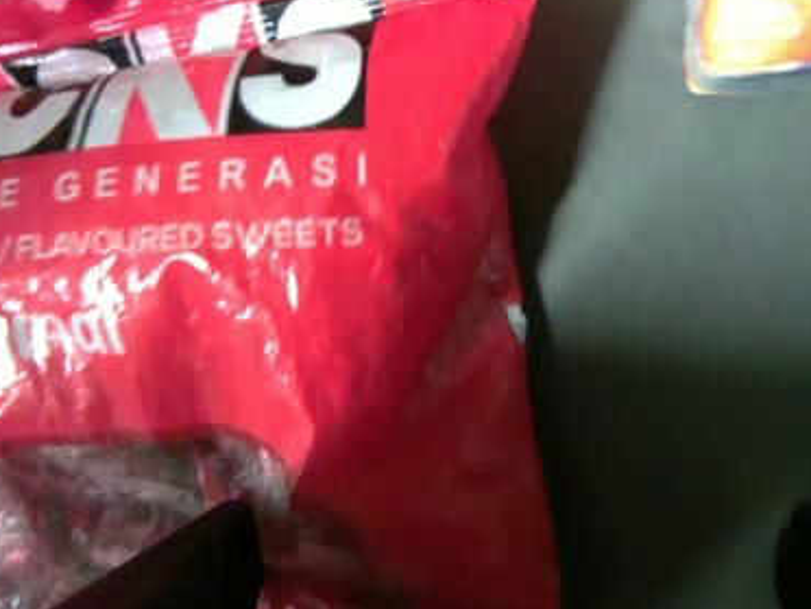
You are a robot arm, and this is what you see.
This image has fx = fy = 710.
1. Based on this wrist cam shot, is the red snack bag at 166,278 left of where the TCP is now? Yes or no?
yes
